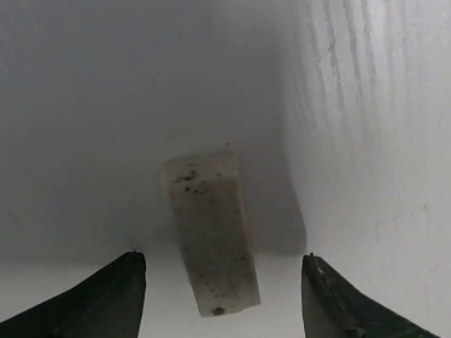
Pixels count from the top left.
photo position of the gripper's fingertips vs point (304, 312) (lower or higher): Higher.
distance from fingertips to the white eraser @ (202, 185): 3.5 cm.
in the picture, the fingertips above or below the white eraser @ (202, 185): Below.
